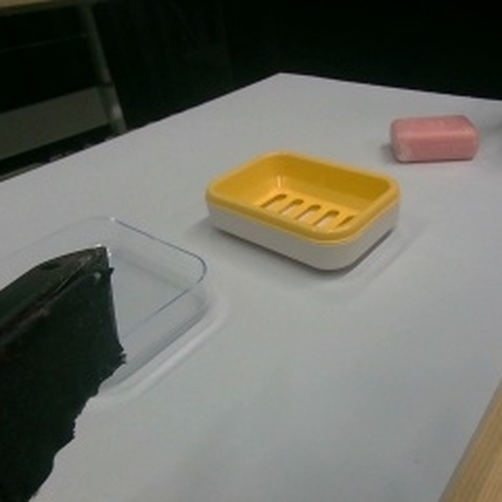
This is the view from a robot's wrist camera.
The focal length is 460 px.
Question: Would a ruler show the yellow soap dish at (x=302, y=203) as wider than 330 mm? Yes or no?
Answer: No.

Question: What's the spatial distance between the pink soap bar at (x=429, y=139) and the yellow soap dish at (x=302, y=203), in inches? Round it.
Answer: 6

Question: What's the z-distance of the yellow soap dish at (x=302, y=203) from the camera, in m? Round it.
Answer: 0.37

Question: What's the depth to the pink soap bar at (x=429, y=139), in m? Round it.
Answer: 0.42

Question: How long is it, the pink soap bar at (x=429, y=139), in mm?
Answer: 78

